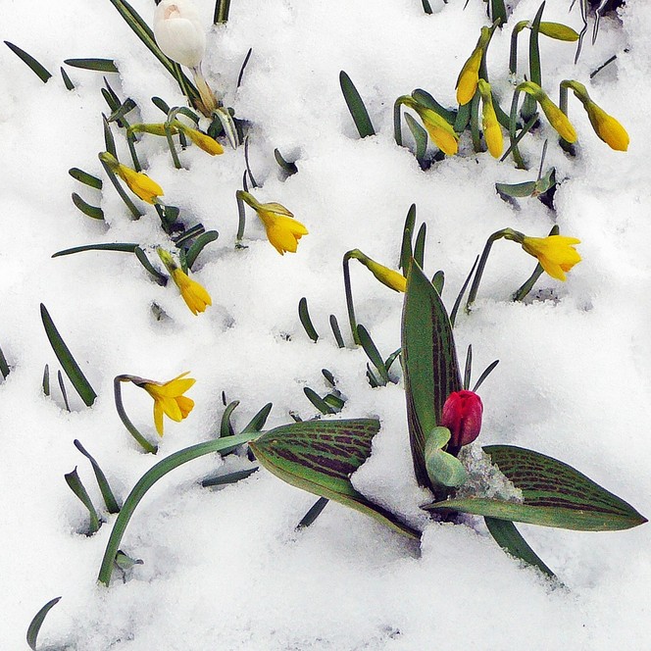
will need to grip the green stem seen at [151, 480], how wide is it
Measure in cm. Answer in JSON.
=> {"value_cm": 0.8}
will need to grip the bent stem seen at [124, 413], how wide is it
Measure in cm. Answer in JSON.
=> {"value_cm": 0.4}
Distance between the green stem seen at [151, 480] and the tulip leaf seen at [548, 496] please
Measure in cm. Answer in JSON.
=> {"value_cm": 21.1}
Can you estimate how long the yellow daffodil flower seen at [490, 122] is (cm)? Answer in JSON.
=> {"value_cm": 4.6}
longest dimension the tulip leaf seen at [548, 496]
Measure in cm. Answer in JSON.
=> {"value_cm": 11.4}
